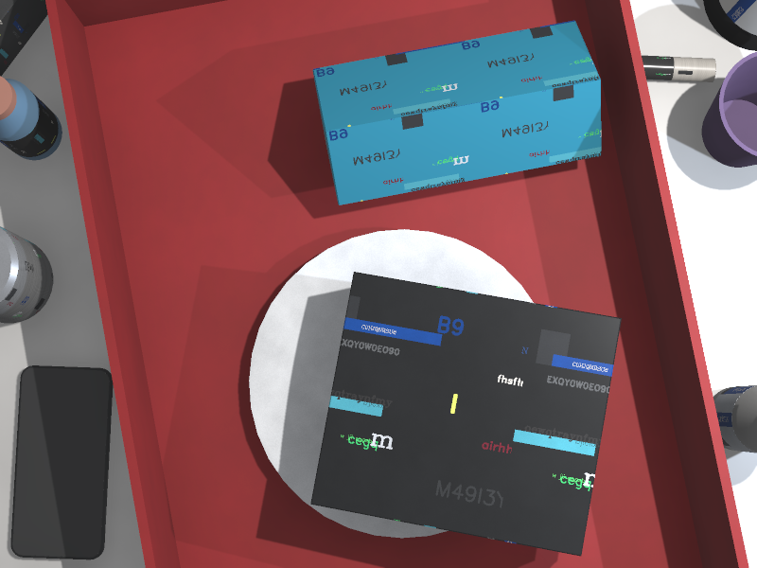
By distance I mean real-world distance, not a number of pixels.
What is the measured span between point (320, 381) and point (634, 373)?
0.24m

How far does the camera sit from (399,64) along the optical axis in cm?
107.2

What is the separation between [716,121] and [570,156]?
0.11 meters

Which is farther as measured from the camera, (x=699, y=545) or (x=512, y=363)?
(x=699, y=545)

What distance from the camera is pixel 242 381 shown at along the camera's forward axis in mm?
1115

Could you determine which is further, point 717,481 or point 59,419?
point 59,419

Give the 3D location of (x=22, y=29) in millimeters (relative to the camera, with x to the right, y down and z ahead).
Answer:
(-270, -193, 1112)

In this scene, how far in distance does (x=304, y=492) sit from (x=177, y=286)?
185 mm

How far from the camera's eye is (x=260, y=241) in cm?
112.4

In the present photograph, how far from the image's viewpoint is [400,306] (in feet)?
3.35

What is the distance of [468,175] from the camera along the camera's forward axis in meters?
1.08

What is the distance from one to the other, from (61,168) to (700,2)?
0.51 metres

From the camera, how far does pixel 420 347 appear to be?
3.338 feet

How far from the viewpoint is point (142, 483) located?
998 millimetres

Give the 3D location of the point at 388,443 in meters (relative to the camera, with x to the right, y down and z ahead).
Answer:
(0.007, 0.110, 1.013)

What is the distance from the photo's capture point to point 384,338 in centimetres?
102.0

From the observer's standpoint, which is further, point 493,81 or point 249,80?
point 249,80
